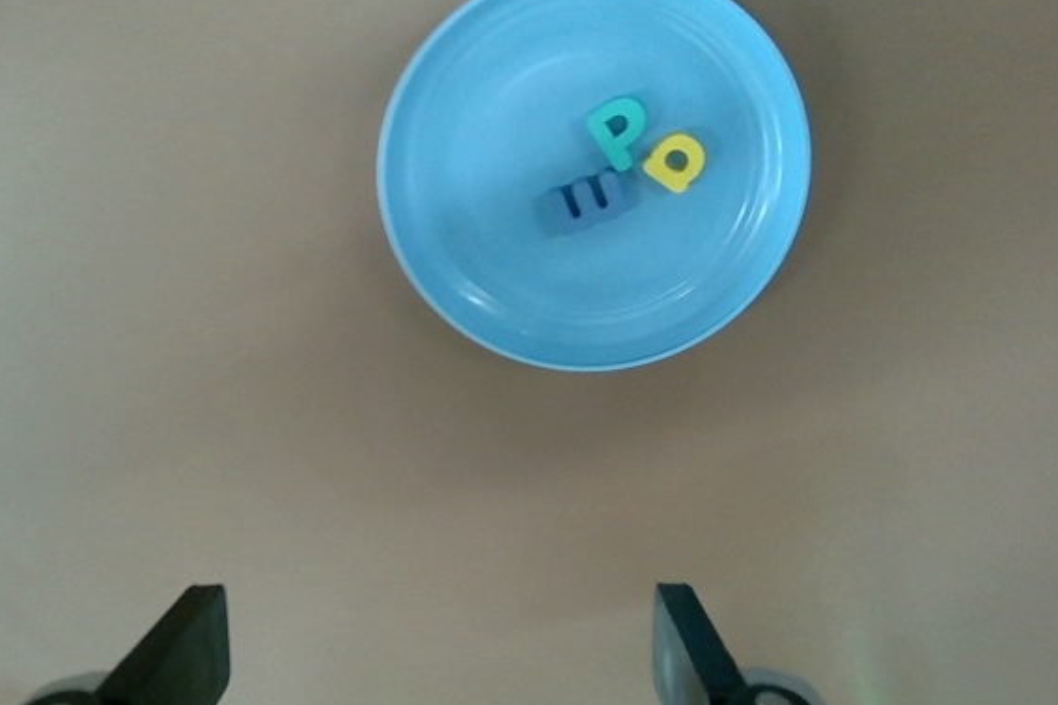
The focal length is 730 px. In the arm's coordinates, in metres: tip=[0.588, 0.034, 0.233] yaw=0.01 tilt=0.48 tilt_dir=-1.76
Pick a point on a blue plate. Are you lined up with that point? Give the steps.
Blue plate: at (448, 79)
Going straight down, the gripper lands at: (513, 203)
Error right in the image ≈ -0.029 m
Error up in the image ≈ 0.060 m
Image right, in the arm's axes = (cos(yaw), sin(yaw)) = (cos(0.01), sin(0.01)) = (1.000, 0.010)
Image up, in the arm's axes = (-sin(yaw), cos(yaw)) = (-0.010, 1.000)
Move = error right · image right + error up · image up = -0.029 · (1.000, 0.010) + 0.060 · (-0.010, 1.000) = (-0.030, 0.060) m
Goal = tip + move = (0.588, 0.034) + (-0.030, 0.060) = (0.558, 0.094) m
Distance to move = √((-0.030)² + 0.060²) = 0.067 m
Lined up (within 0.02 m)? 0.067 ≥ 0.02, so no
